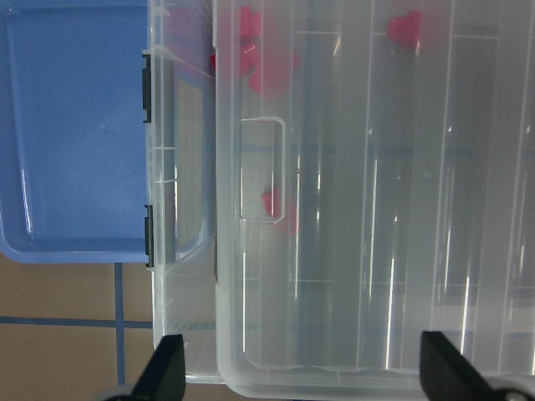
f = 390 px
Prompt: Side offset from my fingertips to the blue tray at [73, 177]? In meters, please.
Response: 0.26 m left

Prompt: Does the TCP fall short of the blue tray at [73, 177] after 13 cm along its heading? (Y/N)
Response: Y

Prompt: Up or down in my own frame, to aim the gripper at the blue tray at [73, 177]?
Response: up

